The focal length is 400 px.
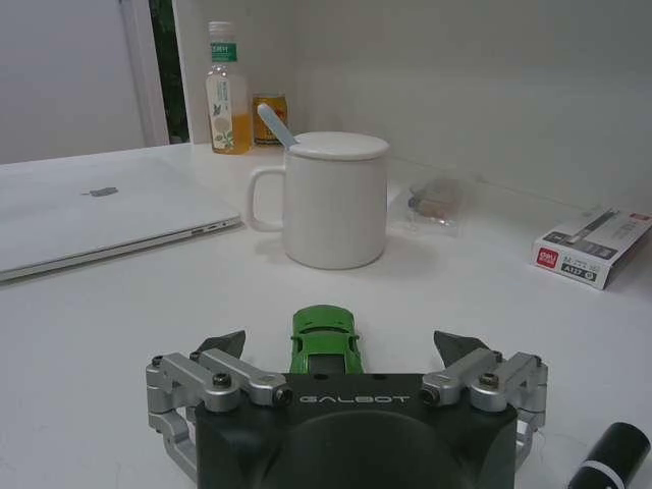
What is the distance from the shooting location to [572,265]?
315mm

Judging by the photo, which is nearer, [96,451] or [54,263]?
[96,451]

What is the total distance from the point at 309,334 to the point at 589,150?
1.342ft

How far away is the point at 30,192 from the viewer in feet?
1.519

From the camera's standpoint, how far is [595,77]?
419 millimetres

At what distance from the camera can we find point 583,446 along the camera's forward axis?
7.17 inches

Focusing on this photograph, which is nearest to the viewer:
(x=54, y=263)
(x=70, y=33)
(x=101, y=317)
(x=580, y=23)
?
(x=101, y=317)

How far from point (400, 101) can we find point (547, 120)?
236 mm

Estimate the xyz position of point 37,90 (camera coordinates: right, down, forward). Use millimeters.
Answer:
(-1210, -676, 1690)

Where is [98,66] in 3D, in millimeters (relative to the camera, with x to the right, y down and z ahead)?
(-999, -817, 1778)

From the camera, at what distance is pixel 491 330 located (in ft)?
0.847

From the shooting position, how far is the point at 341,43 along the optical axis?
0.712 metres

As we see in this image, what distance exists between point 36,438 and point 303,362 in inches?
5.03

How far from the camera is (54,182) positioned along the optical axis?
495mm

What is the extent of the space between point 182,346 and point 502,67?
1.617 feet

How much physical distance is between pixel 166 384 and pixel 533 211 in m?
0.437

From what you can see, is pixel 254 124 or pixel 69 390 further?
pixel 254 124

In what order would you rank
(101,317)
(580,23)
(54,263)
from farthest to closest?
(580,23) > (54,263) > (101,317)

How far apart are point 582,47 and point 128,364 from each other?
0.518m

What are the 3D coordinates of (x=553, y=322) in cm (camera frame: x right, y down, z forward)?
(15.7, 5.0, 26.7)

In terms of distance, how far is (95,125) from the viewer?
6.078ft

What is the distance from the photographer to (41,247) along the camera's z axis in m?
0.335
